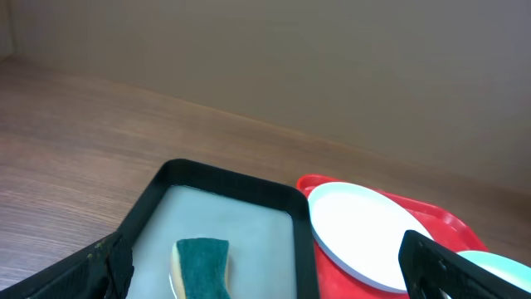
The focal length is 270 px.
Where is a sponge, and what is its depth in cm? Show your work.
Location: (200, 254)
Endpoints: (171, 268), (227, 268)
Size in pixels = 227 − 171 = 56 px
Real size ≈ 5.0 cm
Distance from the camera = focal length × real size ÷ size in pixels = 270 × 5.0 ÷ 56 = 24.1 cm
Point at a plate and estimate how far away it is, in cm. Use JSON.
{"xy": [362, 223], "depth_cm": 39.4}
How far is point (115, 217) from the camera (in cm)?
29.1
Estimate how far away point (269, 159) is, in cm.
48.3
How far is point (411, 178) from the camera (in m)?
0.575
